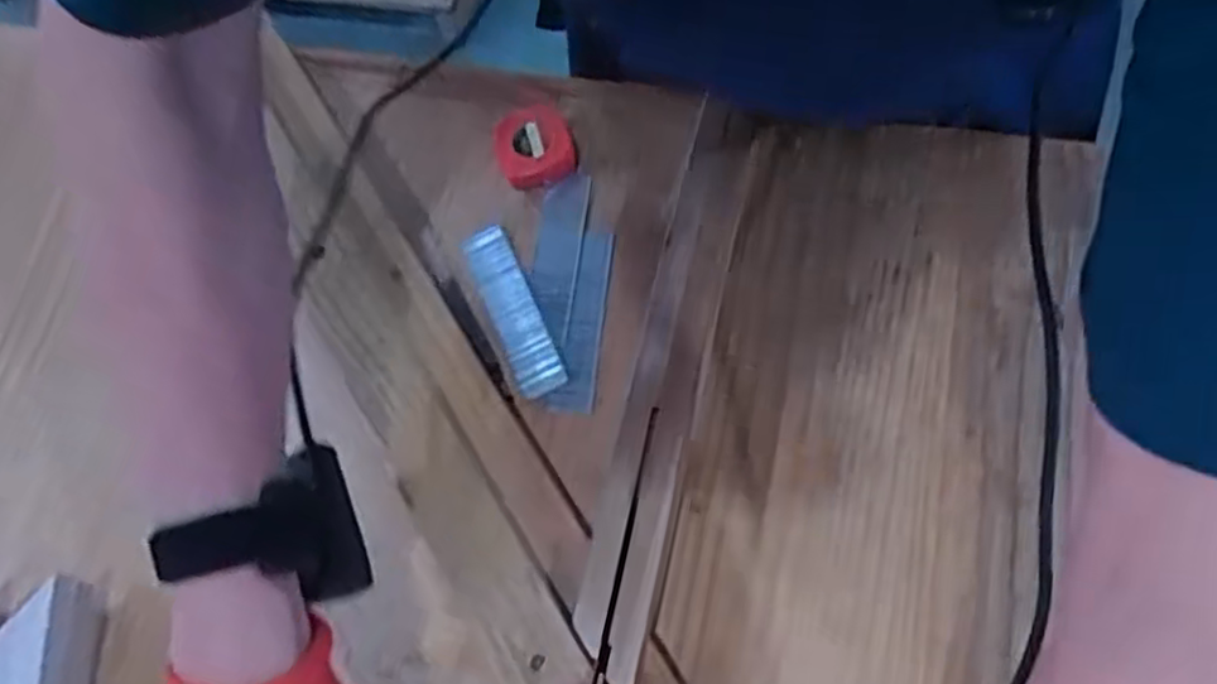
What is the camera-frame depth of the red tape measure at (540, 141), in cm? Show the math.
Edges: (522, 107), (546, 185)
Real size across the view ≈ 5.1 cm
Apparent size = √((546 − 522)² + (185 − 107)²) = 82 px
Focal length ≈ 870 px
Depth = focal length × real size ÷ apparent size = 870 × 5.1 ÷ 82 = 54.1 cm
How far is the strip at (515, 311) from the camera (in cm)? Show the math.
Edges: (479, 231), (548, 393)
Real size across the view ≈ 10.5 cm
Apparent size = √((548 − 479)² + (393 − 231)²) = 176 px
Depth = focal length × real size ÷ apparent size = 870 × 10.5 ÷ 176 = 51.9 cm
